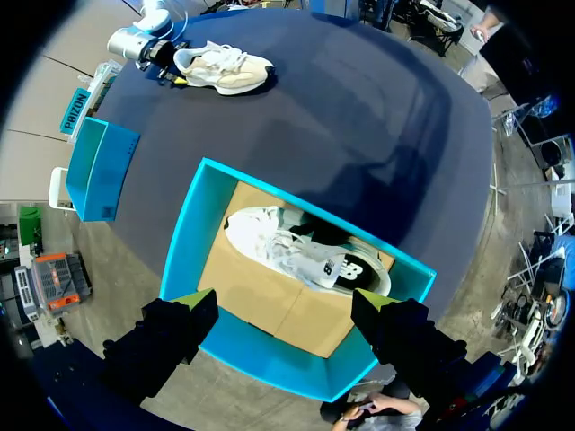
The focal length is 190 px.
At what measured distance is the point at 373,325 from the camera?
7.0 centimetres

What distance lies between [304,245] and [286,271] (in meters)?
0.047

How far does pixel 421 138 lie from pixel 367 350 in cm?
45.0

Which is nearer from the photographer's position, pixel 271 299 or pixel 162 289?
pixel 162 289

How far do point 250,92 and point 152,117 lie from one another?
1.108 ft

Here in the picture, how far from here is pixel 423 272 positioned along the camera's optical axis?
0.209 meters

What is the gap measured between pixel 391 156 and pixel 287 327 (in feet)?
1.395

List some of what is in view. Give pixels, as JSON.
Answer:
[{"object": "teal box", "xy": [100, 171]}]

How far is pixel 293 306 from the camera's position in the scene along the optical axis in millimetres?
365

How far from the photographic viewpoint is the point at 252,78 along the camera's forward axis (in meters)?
0.319

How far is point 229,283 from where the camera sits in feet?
1.255

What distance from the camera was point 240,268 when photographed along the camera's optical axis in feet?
1.242

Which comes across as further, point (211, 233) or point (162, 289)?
point (211, 233)

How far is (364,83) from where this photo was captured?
0.334 m

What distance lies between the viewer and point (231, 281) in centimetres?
38.2

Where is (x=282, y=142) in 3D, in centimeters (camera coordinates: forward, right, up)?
(36.5, -0.7, 15.9)

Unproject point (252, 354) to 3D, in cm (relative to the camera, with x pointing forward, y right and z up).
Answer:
(29.3, -6.3, -25.7)

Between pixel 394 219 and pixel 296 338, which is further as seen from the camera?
pixel 296 338
